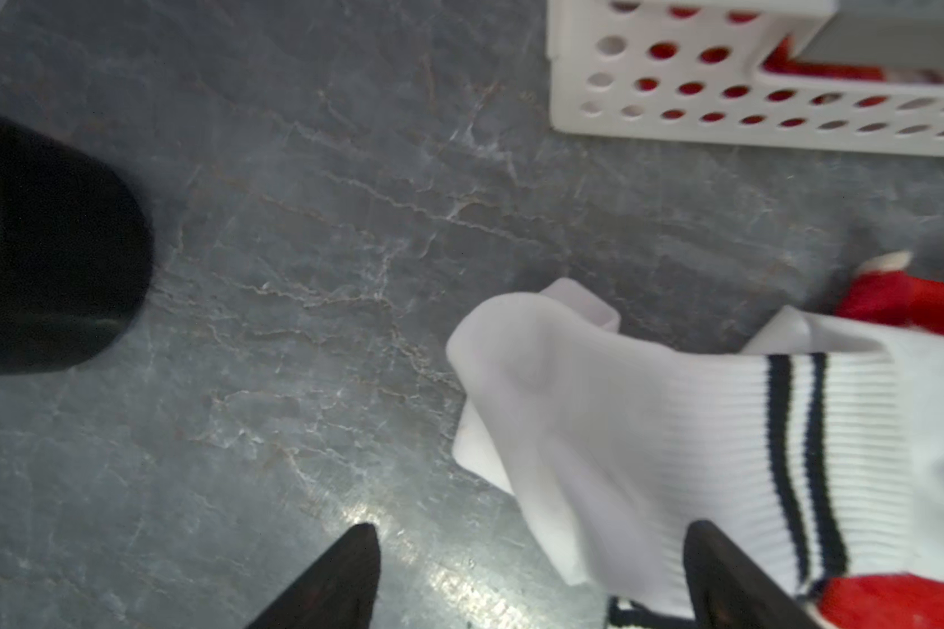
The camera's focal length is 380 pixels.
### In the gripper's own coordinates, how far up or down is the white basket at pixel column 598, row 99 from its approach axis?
up: 96 millimeters

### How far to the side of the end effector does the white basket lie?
right: 27 millimeters

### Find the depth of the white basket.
around 133 millimeters

